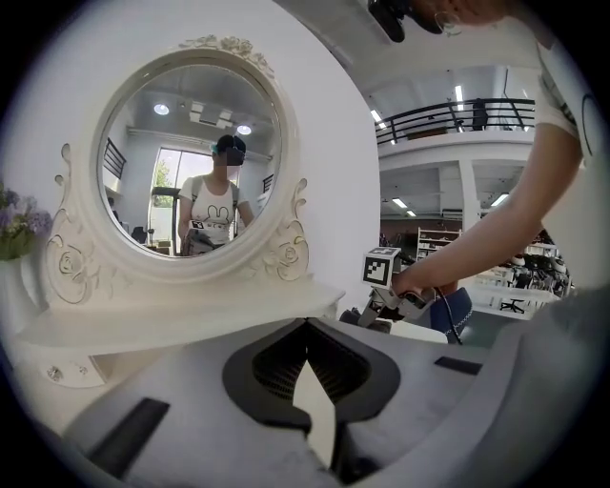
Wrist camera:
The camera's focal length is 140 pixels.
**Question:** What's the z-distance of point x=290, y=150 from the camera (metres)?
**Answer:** 0.365 metres

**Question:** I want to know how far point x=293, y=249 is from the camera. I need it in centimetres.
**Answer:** 40.3 centimetres

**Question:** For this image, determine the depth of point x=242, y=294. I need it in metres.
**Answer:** 0.327 metres

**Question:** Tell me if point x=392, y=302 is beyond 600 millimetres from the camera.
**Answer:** no

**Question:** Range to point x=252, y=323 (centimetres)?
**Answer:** 22.3 centimetres

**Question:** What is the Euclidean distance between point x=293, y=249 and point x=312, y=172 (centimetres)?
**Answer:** 25.5 centimetres

